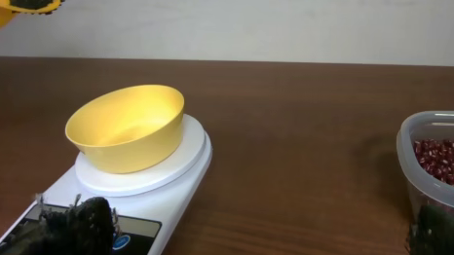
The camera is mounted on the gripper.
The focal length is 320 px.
Give the horizontal offset in the image from the fingertips to the white scale at (148, 194). No need to be exact.
left by 0.12 m

Along the direction of approach, how far does the pale yellow bowl at (125, 128) lie ahead of the tips? No need to be exact.
approximately 0.26 m

To get my fingers lined up with the pale yellow bowl at (125, 128), which way and how far do I move sideways? No need to be exact.
left by 0.17 m

What distance along the pointing axis separates the jaws from the white scale at (148, 194)? No need to be exact.
approximately 0.17 m

